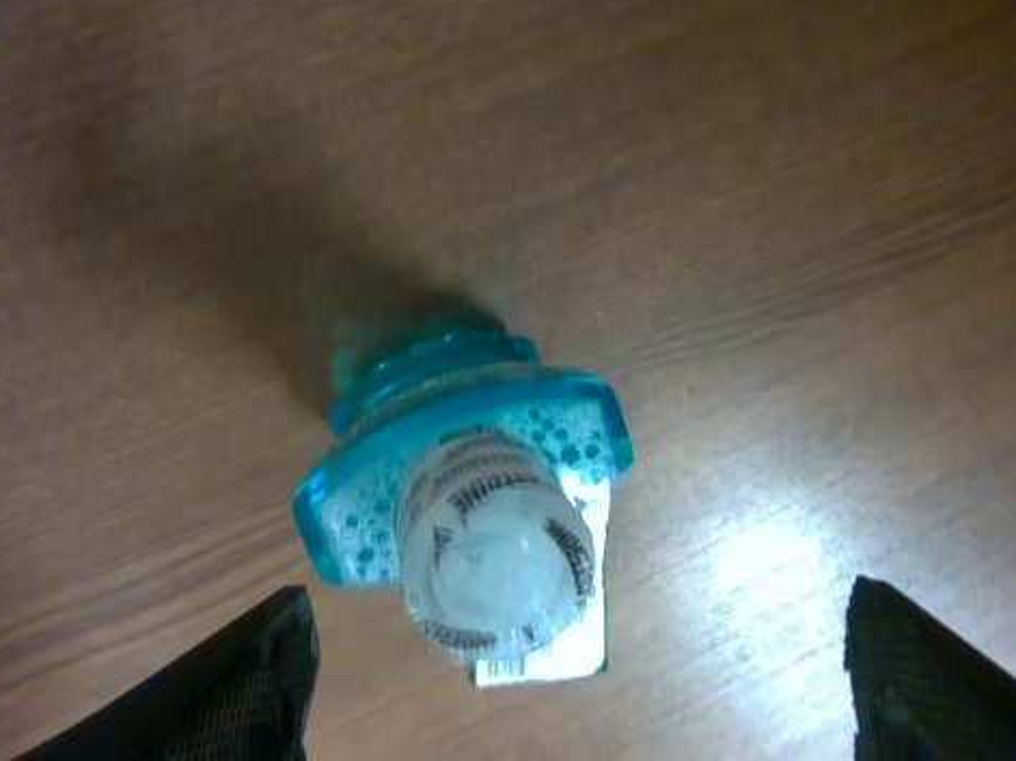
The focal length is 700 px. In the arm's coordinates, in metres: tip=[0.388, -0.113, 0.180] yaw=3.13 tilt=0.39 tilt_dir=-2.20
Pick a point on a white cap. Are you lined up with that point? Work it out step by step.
White cap: at (484, 550)
Spot straight below the gripper: (536, 589)
Offset right in the picture ≈ -0.008 m
Offset up in the picture ≈ 0.007 m
Picture right, in the arm's axes = (cos(yaw), sin(yaw)) = (cos(3.13), sin(3.13)) = (-1.000, 0.012)
Picture up, in the arm's axes = (-sin(yaw), cos(yaw)) = (-0.012, -1.000)
Move = offset right * picture right + offset up * picture up = -0.008 * (-1.000, 0.012) + 0.007 * (-0.012, -1.000) = (0.008, -0.007) m
Target = tip + move = (0.388, -0.113) + (0.008, -0.007) = (0.396, -0.120) m
Length of the move = sqrt(0.008^2 + (-0.007)^2) = 0.011 m
Lined up (within 0.02 m)? 0.011 < 0.02, so yes
